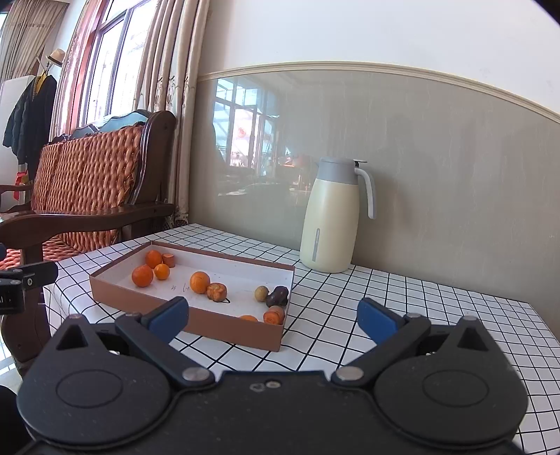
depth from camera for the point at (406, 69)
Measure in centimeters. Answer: 54.5 cm.
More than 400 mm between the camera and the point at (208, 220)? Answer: Yes.
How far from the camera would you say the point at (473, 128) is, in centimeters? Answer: 50.1 cm.
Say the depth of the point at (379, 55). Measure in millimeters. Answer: 579 mm.
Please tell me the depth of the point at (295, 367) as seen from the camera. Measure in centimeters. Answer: 31.4 cm.
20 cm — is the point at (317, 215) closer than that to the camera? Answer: No.
